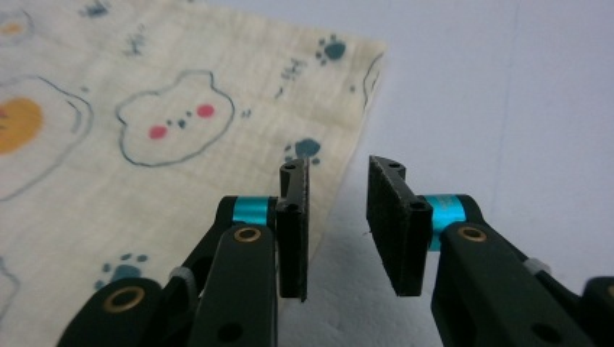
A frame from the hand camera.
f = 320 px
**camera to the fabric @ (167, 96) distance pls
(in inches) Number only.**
6.0

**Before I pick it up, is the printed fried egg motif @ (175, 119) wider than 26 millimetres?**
yes

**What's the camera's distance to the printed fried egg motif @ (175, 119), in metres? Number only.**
0.146

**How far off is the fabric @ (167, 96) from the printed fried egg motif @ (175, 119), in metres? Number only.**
0.017

